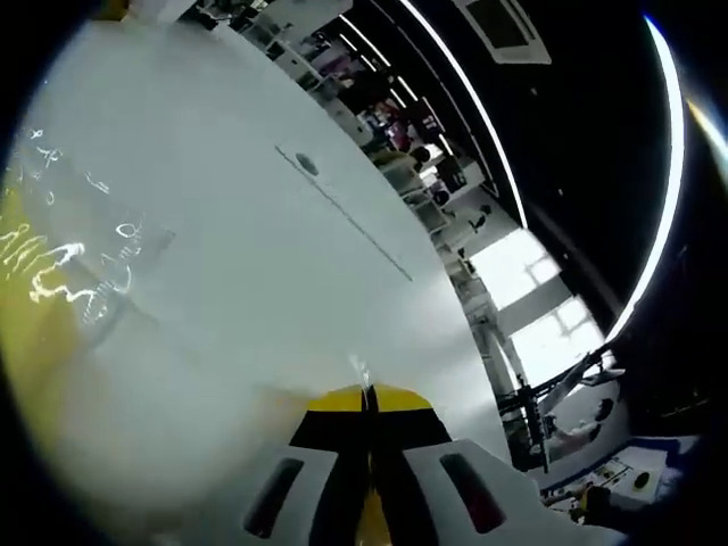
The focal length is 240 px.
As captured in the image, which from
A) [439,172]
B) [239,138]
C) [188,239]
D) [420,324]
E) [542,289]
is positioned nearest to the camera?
[188,239]

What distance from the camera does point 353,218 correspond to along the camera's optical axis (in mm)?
319

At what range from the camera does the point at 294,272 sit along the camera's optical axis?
0.531ft

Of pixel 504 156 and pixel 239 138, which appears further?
pixel 504 156

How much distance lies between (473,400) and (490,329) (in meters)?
4.573

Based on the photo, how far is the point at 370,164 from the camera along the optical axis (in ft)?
2.564

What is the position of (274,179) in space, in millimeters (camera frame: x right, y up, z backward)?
(-87, 87, -200)

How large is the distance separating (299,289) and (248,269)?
4.1 centimetres

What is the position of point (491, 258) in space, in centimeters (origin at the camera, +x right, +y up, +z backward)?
(289.6, 32.5, -514.7)

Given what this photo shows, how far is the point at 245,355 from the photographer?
3.83 inches

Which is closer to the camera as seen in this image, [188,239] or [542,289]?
[188,239]

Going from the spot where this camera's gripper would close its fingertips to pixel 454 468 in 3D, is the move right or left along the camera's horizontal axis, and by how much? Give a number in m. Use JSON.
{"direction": "right", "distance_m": 0.026}

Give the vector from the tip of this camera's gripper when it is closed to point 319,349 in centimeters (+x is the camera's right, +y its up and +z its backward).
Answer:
(-2.8, 0.3, -1.8)

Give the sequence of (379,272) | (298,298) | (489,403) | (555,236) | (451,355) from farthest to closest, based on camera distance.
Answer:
(555,236) → (489,403) → (451,355) → (379,272) → (298,298)

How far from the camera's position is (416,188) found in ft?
8.222

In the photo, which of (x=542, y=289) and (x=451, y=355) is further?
(x=542, y=289)

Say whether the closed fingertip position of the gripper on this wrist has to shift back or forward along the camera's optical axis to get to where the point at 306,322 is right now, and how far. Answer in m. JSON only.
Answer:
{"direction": "forward", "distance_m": 0.022}

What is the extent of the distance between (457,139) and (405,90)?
200.6 centimetres

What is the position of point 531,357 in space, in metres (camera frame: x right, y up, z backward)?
(3.081, -1.607, -3.590)

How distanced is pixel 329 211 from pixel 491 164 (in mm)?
6180

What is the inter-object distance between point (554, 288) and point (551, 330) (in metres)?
0.920

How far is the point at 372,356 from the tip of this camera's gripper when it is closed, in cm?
6.5

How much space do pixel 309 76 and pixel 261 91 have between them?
264.1 centimetres

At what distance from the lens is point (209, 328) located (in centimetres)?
8.8

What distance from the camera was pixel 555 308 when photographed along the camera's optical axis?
12.201 feet

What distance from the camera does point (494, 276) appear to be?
16.094 ft

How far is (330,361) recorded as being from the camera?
5.68 inches
